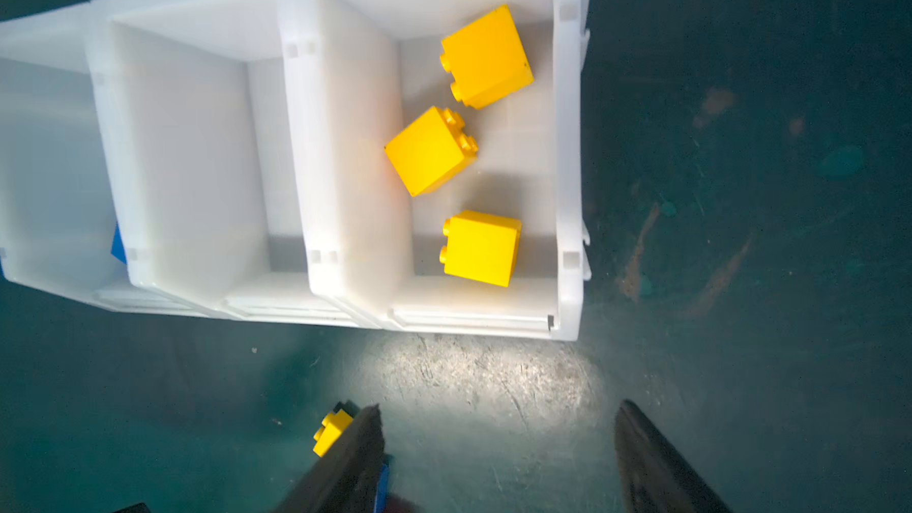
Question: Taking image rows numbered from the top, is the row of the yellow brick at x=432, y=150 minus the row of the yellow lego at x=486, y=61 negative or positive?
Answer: Positive

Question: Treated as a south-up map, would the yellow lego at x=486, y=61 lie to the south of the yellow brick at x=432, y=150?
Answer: Yes

